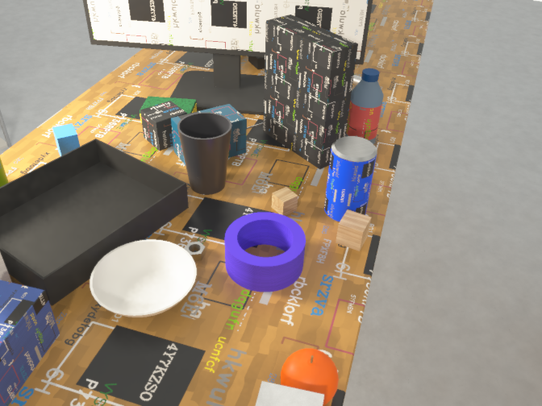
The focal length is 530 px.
### Give me the direct distance from the nut located at (x=197, y=248) to the bowl located at (x=143, y=278). In cm, please. Roughly is fine. Number only.
9

### Has pixel (x=214, y=234) got more than 39 cm of space between it and the camera? Write 1 for yes and 0 for no.
1

### the camera and the monitor located at (x=219, y=37) more than 47 cm apart? Write 1 for yes and 0 for no.
1

### Give the 3D distance separating the monitor located at (x=219, y=37) and the block located at (x=65, y=138). In cm, please. Roughly is fine. Number only.
37

### Give me the depth of the bowl located at (x=143, y=278). In cm, please. Roughly is fine. Number only.
70

### If you measured from the camera, how much farther would the block located at (x=65, y=138) be than the nut located at (x=197, y=248)? In cm, please. Roughly is fine. Number only.
14

